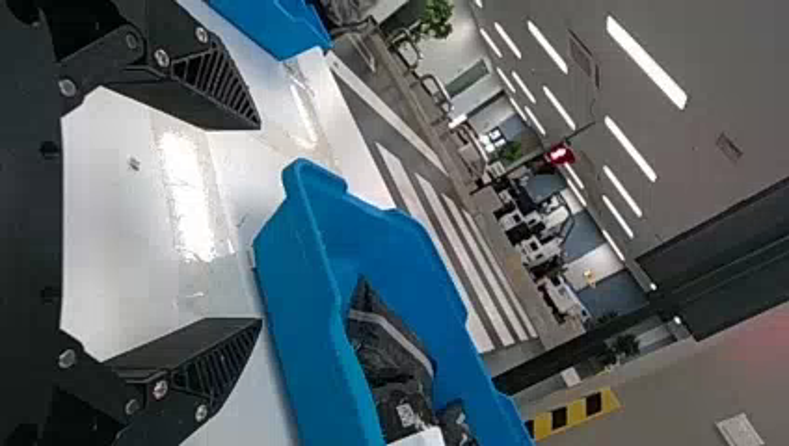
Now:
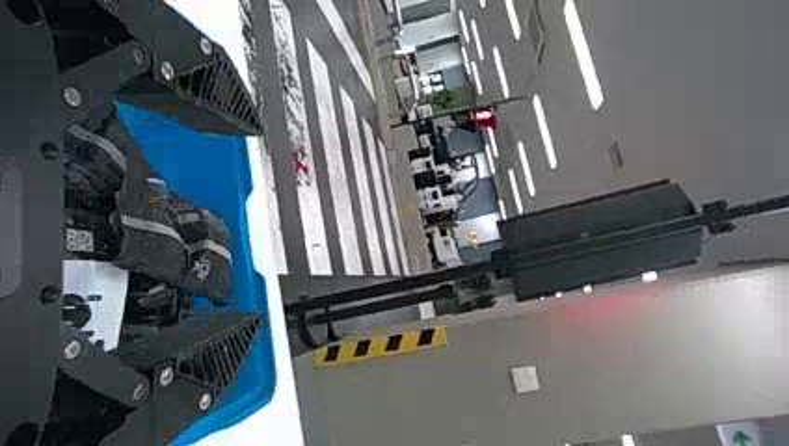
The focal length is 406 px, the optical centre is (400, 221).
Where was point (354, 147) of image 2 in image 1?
[445, 225]
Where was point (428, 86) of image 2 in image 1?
[490, 144]
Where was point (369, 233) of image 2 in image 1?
[484, 301]
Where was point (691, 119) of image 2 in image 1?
out of view
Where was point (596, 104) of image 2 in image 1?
[680, 104]
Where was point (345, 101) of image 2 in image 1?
[423, 185]
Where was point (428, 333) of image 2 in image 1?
[595, 399]
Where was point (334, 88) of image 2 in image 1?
[411, 178]
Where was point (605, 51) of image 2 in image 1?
[669, 50]
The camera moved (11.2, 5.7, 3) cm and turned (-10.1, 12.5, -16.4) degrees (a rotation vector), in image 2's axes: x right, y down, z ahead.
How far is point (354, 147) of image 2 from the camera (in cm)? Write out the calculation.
In image 1: (445, 225)
Lens distortion: small
Without the rotation = (445, 225) rotated by (10.1, -12.5, 16.4) degrees = (364, 154)
Disparity in x = 364 − 354 = 10 px
Pixels from centre = 364 − 400 = -36 px
Depth = (focal length × move right − pixels from centre × move ahead) ÷ disparity = (406 × 11.2 − (-36) × 3) ÷ 10 = (4547.2 − (-108)) ÷ 10 = 4655.2 ÷ 10 = 465.5 cm
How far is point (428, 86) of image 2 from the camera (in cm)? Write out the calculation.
In image 1: (490, 144)
Lens distortion: small
Without the rotation = (490, 144) rotated by (10.1, -12.5, 16.4) degrees = (431, 88)
Disparity in x = 431 − 428 = 3 px, too small to triangulate
Depth ≈ 780.0 cm
